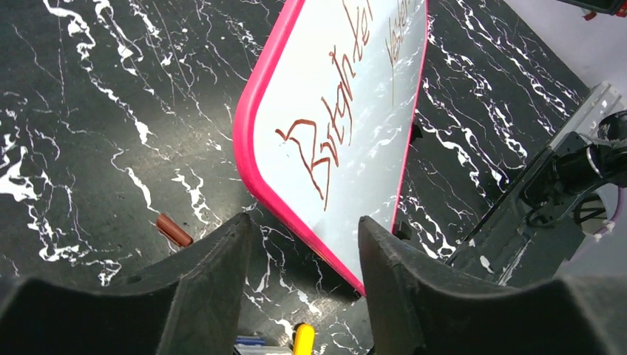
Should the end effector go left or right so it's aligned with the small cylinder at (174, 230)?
Left.
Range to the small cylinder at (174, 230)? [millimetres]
Approx. 320 mm.
